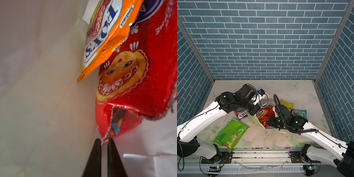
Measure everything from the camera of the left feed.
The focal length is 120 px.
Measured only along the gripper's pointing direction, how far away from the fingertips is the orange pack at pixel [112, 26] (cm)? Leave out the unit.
8
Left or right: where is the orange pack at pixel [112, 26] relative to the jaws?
right
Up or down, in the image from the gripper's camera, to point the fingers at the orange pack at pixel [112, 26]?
up
